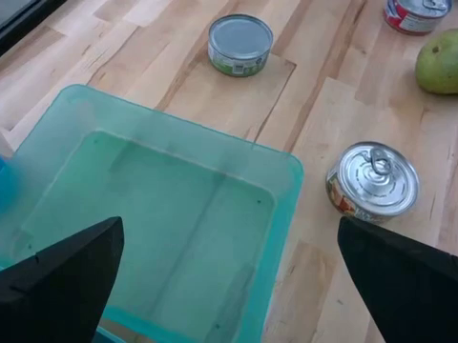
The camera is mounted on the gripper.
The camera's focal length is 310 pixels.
### Which image half, left or right, should the arm drop a lid in so it shares a side with the pear?
right

### If a vertical line through the gripper splits the frame and I delete the piece lacking the pear, is it the left or right piece that gets deleted?
left

